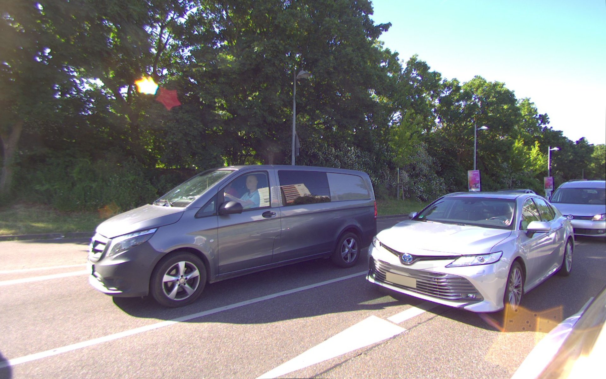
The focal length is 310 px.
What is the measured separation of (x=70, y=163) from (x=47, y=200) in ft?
5.69

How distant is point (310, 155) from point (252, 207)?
15.2m

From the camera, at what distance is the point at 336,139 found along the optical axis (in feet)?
74.6

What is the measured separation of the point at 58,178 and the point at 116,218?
10271 mm

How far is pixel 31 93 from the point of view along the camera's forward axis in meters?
10.00

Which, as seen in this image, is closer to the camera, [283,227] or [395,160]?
[283,227]

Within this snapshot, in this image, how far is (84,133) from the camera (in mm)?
14642

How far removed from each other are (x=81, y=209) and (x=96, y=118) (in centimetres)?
543

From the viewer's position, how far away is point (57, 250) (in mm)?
7167

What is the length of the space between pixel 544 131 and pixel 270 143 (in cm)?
4993

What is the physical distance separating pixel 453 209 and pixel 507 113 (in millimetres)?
28635

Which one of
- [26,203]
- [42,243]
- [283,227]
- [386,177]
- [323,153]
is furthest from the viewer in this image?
[386,177]

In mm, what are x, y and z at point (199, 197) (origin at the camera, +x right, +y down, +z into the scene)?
(-1342, 147, 4235)

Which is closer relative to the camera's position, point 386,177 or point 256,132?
point 256,132

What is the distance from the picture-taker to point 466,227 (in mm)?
4216

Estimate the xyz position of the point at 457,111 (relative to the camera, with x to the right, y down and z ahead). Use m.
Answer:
(14.52, -6.58, 28.65)

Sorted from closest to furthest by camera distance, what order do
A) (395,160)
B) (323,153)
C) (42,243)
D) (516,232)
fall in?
(516,232), (42,243), (323,153), (395,160)

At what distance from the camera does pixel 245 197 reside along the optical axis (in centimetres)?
526

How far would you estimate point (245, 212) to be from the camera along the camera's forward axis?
178 inches

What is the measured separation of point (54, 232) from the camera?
900 cm

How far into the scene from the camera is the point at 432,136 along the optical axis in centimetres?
2994

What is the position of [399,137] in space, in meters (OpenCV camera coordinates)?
(7.31, -3.38, 22.72)

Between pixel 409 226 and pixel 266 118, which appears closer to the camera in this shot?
pixel 409 226
